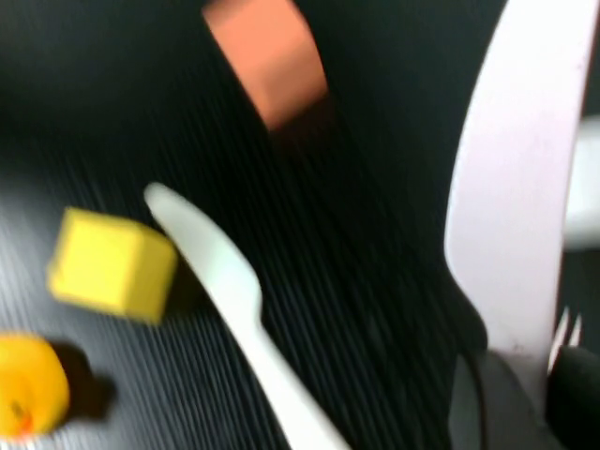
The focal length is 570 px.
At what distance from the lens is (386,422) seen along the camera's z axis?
241 mm

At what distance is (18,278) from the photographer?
286 mm

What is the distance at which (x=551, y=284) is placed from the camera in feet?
0.388

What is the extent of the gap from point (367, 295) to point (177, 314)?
0.288ft

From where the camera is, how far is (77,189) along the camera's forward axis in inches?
11.30

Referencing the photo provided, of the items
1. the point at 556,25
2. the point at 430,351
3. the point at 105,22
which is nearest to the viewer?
the point at 556,25

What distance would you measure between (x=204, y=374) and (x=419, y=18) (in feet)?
0.641

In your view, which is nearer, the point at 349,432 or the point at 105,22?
the point at 349,432

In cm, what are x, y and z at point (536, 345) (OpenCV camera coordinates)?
(5.0, 2.3, 12.0)

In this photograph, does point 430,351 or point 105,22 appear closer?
point 430,351

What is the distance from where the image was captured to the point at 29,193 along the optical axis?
29.3 cm

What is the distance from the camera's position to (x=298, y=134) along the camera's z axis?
10.83 inches

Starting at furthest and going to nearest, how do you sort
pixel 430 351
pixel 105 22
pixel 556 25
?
pixel 105 22, pixel 430 351, pixel 556 25

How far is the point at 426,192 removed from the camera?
10.05 inches

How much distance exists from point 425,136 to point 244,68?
0.087 m

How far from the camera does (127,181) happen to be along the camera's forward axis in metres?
0.283

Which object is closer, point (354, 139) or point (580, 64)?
point (580, 64)

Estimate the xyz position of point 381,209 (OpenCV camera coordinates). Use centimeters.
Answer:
(3.8, -1.3, 26.0)

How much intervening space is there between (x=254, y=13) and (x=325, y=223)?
3.84 inches

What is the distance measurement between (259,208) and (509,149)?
17.2 centimetres

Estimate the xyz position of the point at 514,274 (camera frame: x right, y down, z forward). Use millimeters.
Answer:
(45, 8, 118)

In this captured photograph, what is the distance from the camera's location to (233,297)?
262 mm

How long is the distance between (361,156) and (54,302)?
164mm
